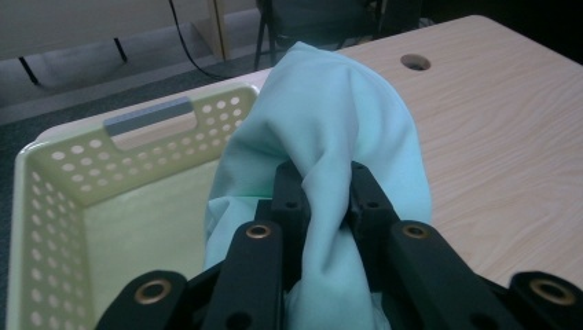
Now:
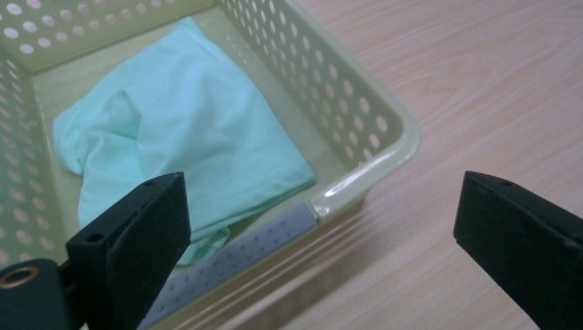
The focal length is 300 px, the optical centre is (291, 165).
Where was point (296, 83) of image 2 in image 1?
hidden
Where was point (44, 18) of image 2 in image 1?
[108, 165]
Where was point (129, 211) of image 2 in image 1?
on the gripper
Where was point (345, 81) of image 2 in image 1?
hidden
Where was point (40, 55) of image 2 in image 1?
[96, 191]
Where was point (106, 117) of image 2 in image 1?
hidden
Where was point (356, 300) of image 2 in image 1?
out of view
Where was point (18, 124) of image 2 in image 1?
[74, 277]
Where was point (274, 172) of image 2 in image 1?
out of view
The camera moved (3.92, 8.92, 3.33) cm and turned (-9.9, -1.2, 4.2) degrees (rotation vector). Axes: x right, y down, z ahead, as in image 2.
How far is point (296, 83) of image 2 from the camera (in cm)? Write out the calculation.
In image 1: hidden, so can't triangulate
Depth ≈ 22.9 cm
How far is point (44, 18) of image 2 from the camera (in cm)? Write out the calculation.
In image 1: (108, 165)
Lens distortion: small
With the camera's turn undone = (108, 165) rotated by (9.9, 1.2, -4.2) degrees = (113, 126)
Parallax in y = 126 − 18 = 108 px
Pixels from centre = 126 − 165 = -39 px
Depth = (focal length × move down − pixels from centre × move ahead) / parallax = (300 × 8.92 − (-39) × 3.33) / 108 = (2676 − (-129.87)) / 108 = 2805.87 / 108 = 26.0 cm
